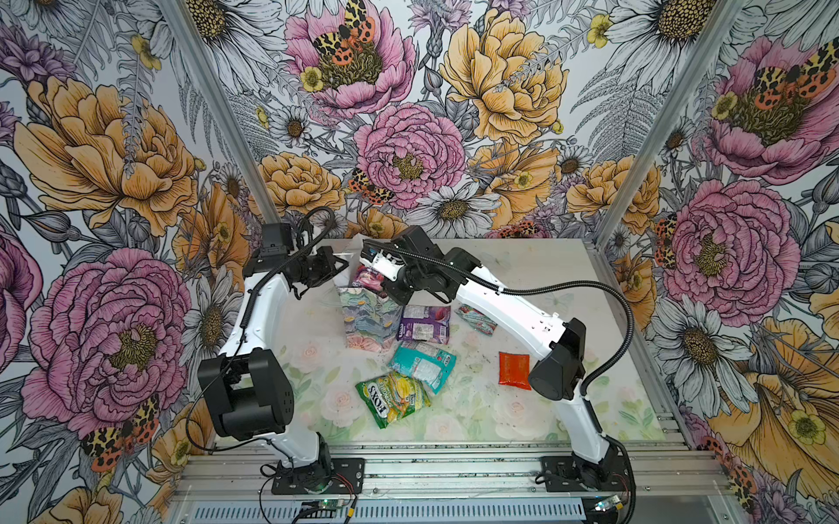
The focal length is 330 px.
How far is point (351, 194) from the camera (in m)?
1.122
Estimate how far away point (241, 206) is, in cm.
100.2
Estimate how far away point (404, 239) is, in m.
0.617
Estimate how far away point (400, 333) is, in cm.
96.7
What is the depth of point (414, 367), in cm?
87.1
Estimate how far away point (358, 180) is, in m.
1.079
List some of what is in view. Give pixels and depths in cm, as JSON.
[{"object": "green Fox's candy packet", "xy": [394, 396], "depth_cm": 84.1}]
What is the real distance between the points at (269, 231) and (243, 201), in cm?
44.5
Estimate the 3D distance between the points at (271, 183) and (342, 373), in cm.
65.1
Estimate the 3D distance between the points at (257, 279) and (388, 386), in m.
0.441
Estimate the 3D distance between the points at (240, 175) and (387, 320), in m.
0.640
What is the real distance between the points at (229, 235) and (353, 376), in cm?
53.2
